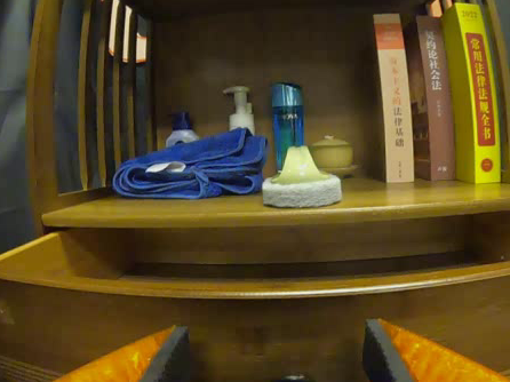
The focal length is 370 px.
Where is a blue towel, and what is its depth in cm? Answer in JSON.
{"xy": [224, 159], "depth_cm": 46.9}
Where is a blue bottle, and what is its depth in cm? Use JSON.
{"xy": [286, 98], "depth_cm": 61.8}
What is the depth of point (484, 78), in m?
0.421
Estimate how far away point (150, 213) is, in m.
0.363
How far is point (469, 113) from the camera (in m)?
0.439
